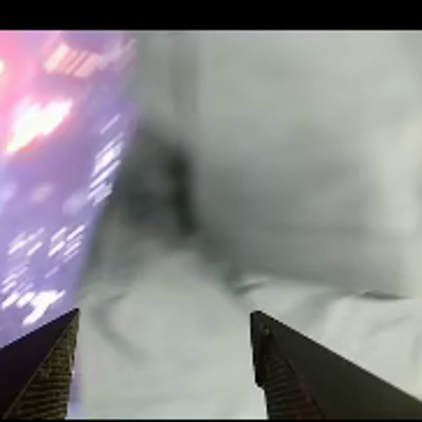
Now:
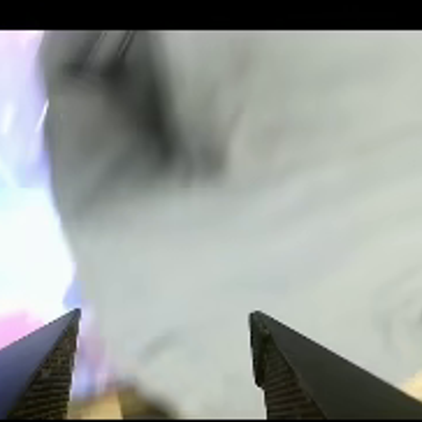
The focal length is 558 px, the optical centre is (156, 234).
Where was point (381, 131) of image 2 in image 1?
[210, 372]
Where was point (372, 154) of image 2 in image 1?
[203, 392]
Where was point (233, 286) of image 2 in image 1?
out of view
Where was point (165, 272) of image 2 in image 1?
out of view
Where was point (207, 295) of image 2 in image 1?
out of view
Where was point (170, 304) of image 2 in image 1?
out of view
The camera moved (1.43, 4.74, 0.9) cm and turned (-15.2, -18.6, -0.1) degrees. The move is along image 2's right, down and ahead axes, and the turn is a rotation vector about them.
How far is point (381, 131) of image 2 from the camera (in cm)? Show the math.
In image 1: (210, 372)
Lens distortion: small
With the camera's turn undone = (210, 372) rotated by (15.2, 18.6, 0.1) degrees = (402, 226)
Parallax in y = 226 - 131 = 95 px
Pixels from centre = 226 - 234 = -8 px
Depth = (focal length · move down - pixels from centre · move ahead) / parallax = (558 · 4.74 - (-8) · 0.9) / 95 = (2644.92 - (-7.2)) / 95 = 2652.12 / 95 = 27.9 cm
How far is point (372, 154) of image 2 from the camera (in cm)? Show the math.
In image 1: (203, 392)
Lens distortion: small
With the camera's turn undone = (203, 392) rotated by (15.2, 18.6, 0.1) degrees = (392, 245)
Parallax in y = 245 - 154 = 91 px
Pixels from centre = 245 - 234 = 11 px
Depth = (focal length · move down - pixels from centre · move ahead) / parallax = (558 · 4.74 - 11 · 0.9) / 91 = (2644.92 - 9.9) / 91 = 2635.02 / 91 = 29.0 cm
